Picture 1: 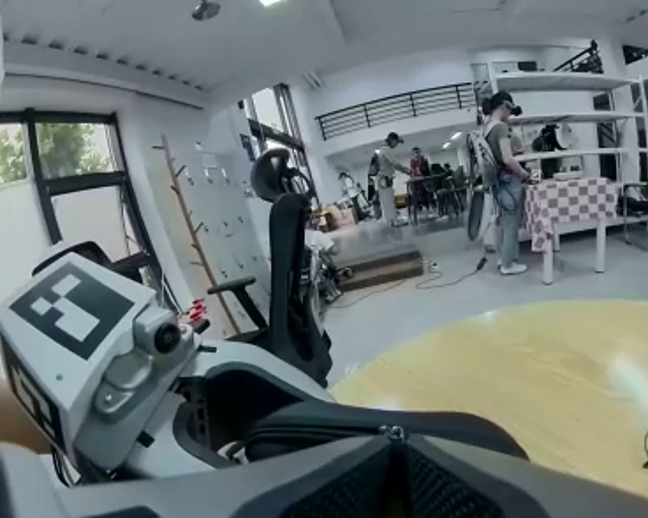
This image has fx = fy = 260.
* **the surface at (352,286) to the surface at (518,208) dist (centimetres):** 188
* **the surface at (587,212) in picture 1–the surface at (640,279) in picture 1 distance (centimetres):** 69
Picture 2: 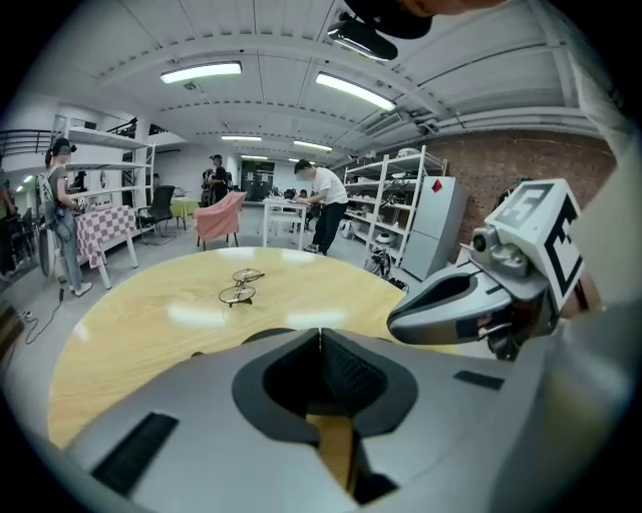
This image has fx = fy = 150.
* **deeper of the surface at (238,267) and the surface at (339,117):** surface at (339,117)
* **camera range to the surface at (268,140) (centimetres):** 421
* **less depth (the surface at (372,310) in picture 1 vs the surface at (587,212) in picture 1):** surface at (587,212) in picture 1
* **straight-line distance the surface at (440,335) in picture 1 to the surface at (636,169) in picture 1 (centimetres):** 430
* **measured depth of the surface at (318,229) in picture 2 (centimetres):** 223
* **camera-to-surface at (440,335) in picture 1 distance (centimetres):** 30
